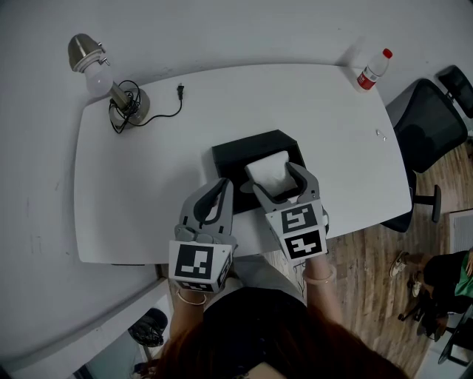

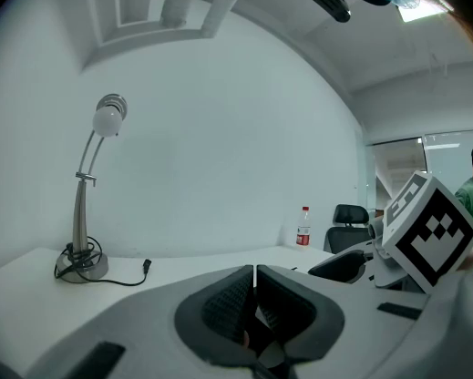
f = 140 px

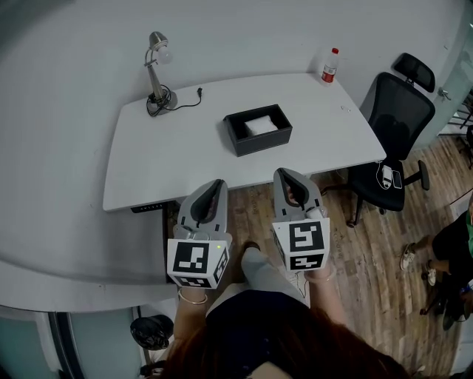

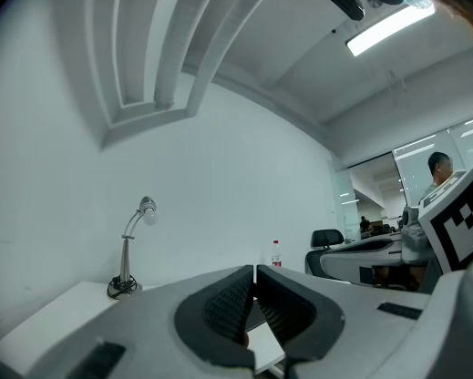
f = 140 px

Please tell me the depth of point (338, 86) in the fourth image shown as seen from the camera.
184.1 centimeters
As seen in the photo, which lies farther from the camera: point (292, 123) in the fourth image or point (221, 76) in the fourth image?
Point (292, 123) in the fourth image
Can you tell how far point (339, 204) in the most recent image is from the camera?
169.4 centimeters
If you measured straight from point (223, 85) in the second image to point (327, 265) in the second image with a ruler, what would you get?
78.6 centimeters
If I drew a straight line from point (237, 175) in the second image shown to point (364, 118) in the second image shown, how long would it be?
294.5 centimeters
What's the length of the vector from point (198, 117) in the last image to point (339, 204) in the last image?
209.7 centimeters
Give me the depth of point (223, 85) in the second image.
59.3 centimeters
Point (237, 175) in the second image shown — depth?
60.1 centimeters
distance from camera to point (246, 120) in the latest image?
124.6 centimeters
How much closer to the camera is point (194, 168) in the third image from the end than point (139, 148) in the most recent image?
23.5 centimeters
